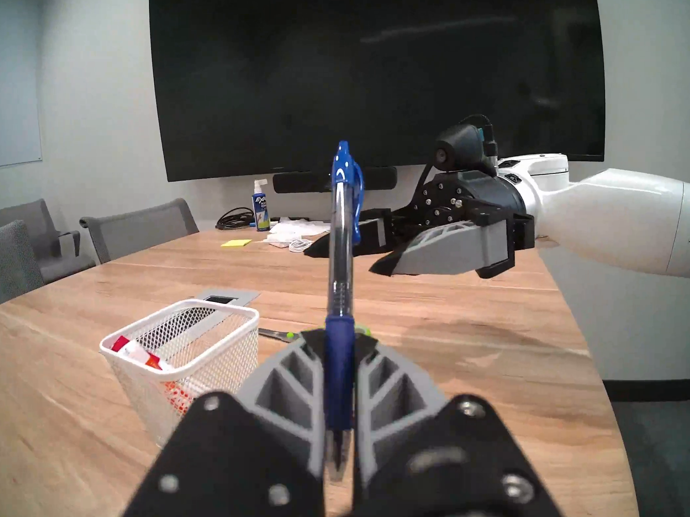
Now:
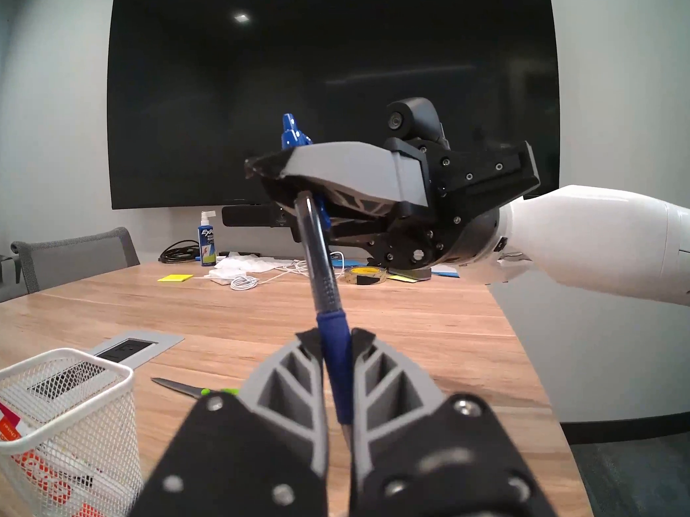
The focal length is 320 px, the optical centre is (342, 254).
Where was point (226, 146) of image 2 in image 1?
[274, 115]
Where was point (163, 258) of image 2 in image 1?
[219, 225]
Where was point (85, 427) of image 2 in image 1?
[228, 353]
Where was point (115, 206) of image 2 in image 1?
[170, 178]
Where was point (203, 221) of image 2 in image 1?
[257, 190]
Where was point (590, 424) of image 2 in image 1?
[630, 382]
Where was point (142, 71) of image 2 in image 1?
[186, 46]
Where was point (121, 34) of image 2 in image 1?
[161, 11]
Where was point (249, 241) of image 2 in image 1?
[298, 206]
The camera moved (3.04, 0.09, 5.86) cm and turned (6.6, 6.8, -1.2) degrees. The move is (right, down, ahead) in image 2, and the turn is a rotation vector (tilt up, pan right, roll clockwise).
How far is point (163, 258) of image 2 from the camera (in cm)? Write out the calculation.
Same point in image 1: (219, 225)
Lens distortion: too large to triangulate
Depth: about 118.4 cm
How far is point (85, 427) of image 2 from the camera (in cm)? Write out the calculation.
Same point in image 1: (228, 353)
Lens distortion: too large to triangulate
Depth: about 14.8 cm
